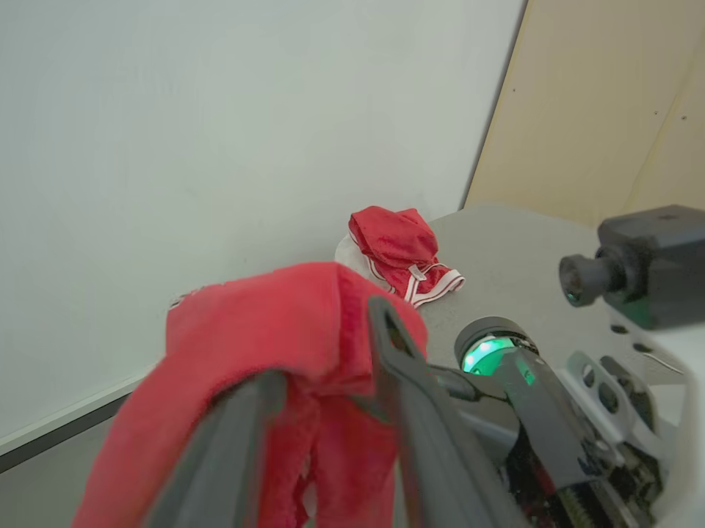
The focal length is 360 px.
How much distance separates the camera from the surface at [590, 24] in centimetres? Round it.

about 127 cm

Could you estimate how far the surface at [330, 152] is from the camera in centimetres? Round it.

about 91 cm

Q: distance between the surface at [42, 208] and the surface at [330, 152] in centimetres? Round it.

about 62 cm

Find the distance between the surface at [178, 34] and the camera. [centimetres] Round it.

about 54 cm

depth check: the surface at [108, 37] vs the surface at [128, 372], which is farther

the surface at [128, 372]

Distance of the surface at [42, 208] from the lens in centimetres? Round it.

about 47 cm

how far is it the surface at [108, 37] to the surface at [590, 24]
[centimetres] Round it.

about 149 cm

